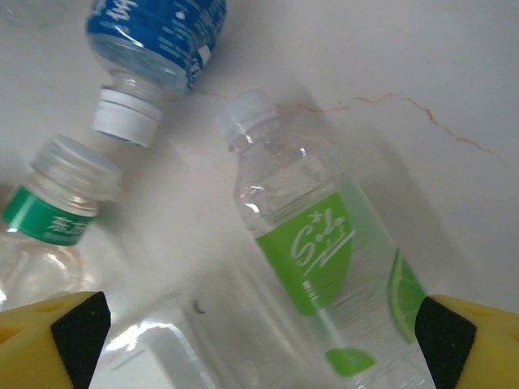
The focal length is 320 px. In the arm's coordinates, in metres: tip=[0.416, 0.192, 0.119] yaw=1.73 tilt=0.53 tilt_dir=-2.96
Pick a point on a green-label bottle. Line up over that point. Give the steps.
Green-label bottle: at (320, 251)
Going straight down, the gripper lands at: (263, 259)
Offset right in the image: about 0.025 m
Offset up in the image: about 0.012 m
Image right, in the arm's axes = (cos(yaw), sin(yaw)) = (cos(1.73), sin(1.73)) = (-0.159, 0.987)
Image up, in the arm's axes = (-sin(yaw), cos(yaw)) = (-0.987, -0.159)
Move = offset right * image right + offset up * image up = 0.025 * (-0.159, 0.987) + 0.012 * (-0.987, -0.159) = (-0.016, 0.023) m
Goal = tip + move = (0.416, 0.192) + (-0.016, 0.023) = (0.400, 0.215) m
Distance to move = sqrt((-0.016)^2 + 0.023^2) = 0.028 m
Lined up to begin with (within 0.02 m)? 0.028 >= 0.02, so no
